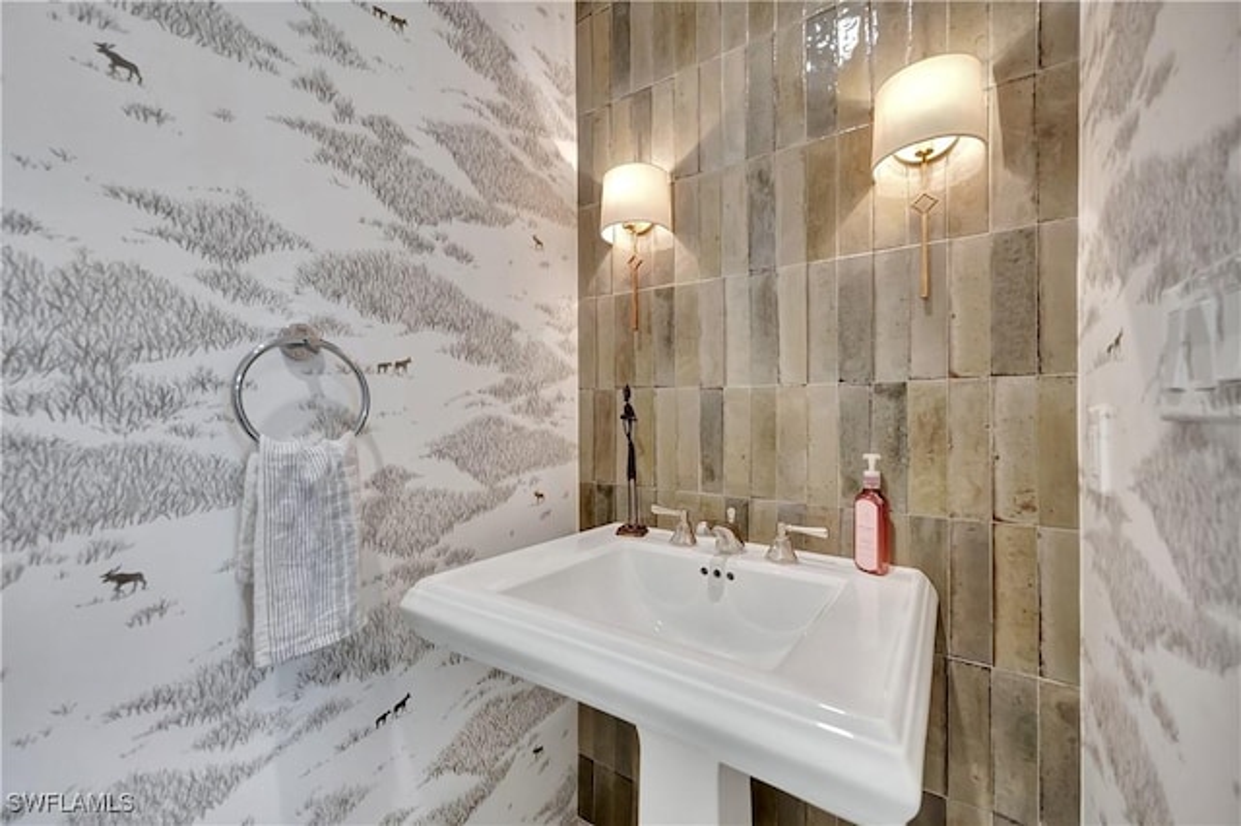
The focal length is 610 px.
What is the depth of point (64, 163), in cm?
72.0
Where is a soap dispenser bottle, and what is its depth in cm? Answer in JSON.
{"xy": [871, 522], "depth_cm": 92.1}
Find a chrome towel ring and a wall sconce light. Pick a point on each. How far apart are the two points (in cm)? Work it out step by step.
Chrome towel ring: at (297, 351), depth ≈ 90.0 cm
Wall sconce light: at (929, 127), depth ≈ 83.2 cm
Difference across the image ≈ 94.6 cm
Depth difference = 90.0 - 83.2 = 6.8 cm
Straight-line distance = sqrt(difference across the image^2 + depth difference^2) = sqrt(94.6^2 + 6.8^2) = 94.8 cm
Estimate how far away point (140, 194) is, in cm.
76.7
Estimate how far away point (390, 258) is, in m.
1.00
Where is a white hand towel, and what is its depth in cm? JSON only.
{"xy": [301, 545], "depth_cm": 85.1}
